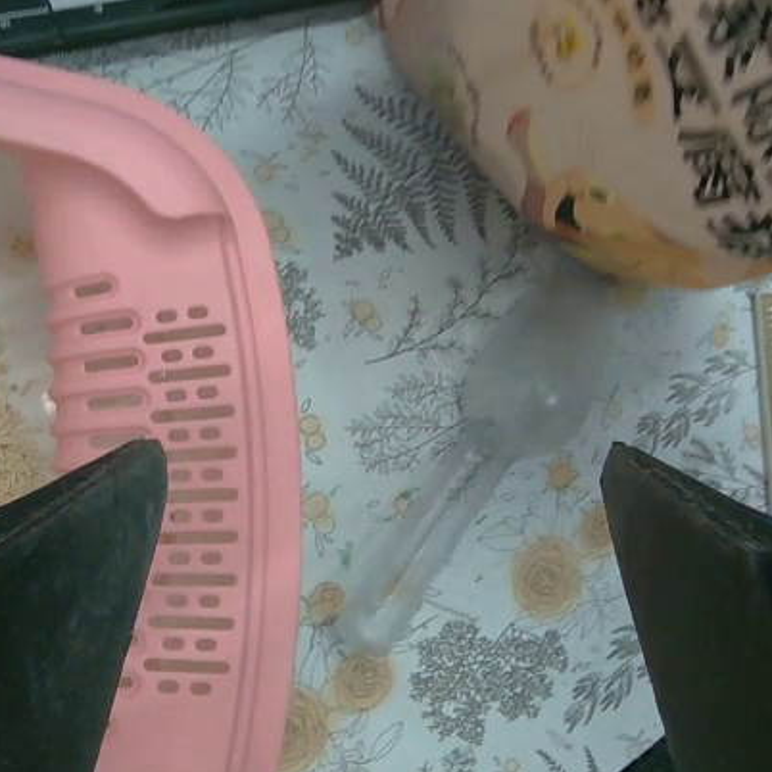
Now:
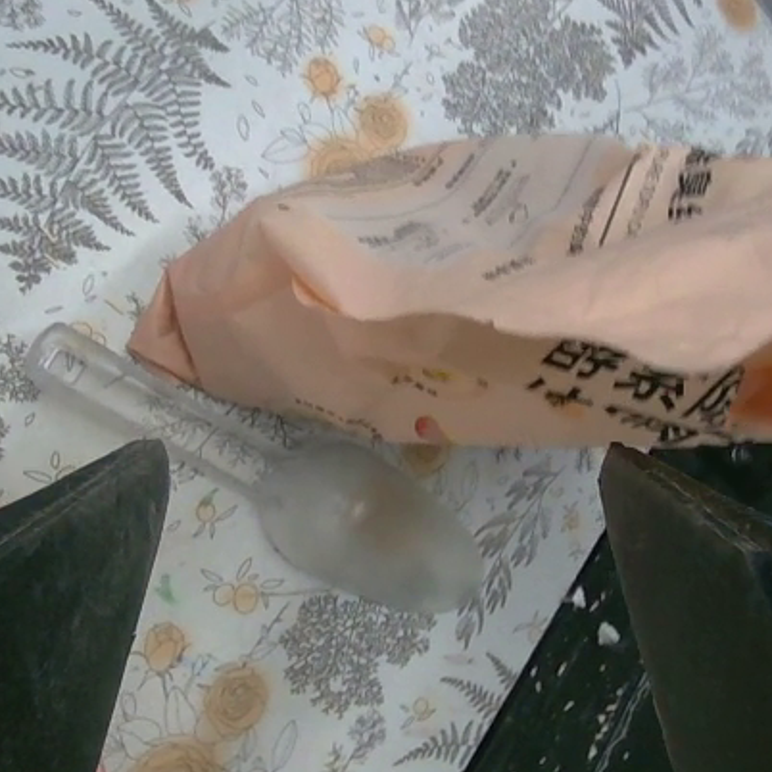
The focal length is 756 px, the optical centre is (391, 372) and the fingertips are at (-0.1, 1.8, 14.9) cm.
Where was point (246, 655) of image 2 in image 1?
[386, 645]
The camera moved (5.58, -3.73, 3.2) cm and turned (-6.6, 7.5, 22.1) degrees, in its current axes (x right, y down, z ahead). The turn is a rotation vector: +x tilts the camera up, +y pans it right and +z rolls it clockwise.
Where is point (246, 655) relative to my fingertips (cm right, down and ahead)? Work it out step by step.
In image 1: (386, 645)
Lens distortion: small
Without the rotation = (386, 645) rotated by (6.6, -7.5, -22.1) degrees = (375, 553)
Parallax in x = 375 - 246 = 129 px
Pixels from centre = 375 - 391 = -16 px
Depth = (focal length * move right - pixels from centre * move ahead) / parallax = (756 * 5.58 - (-16) * 3.2) / 129 = (4218.48 - (-51.2)) / 129 = 4269.68 / 129 = 33.1 cm
Right of the camera = (x - centre x) * depth / focal length = (246 - 391) * 33.1 / 756 = -6.3 cm
Down from the camera = (y - centre y) * depth / focal length = (655 - 372) * 33.1 / 756 = 12.4 cm
From the fingertips = (right, down, depth) - fingertips = (-6.3, 12.4, 33.1) - (-0.1, 1.8, 14.9) = (-6.2, 10.6, 18.2) cm
Is that point where the fingertips would close? no
